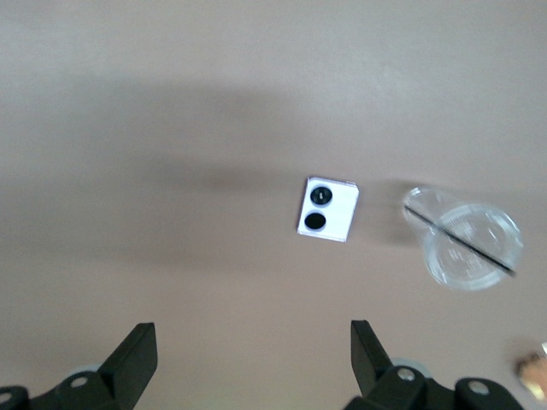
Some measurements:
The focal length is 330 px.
I want to know how far the surface at (108,302) is from the surface at (28,69).
Answer:
About 37.9cm
Tell me the distance from the viewpoint to the surface at (155,304).
Answer:
About 56.7cm
Distance of the surface at (377,41) relative to the surface at (315,13)?
Answer:
About 8.5cm
What's the distance between the surface at (158,237) and the surface at (155,304)?
Answer:
About 13.0cm
Does the camera see the surface at (308,134) at a greater distance than the surface at (108,302)?
Answer:
No
For this image, is the surface at (158,237) less than 80cm away from the camera?
Answer:
Yes
What distance is the surface at (377,41) from the camera at?
Answer:
About 41.5cm
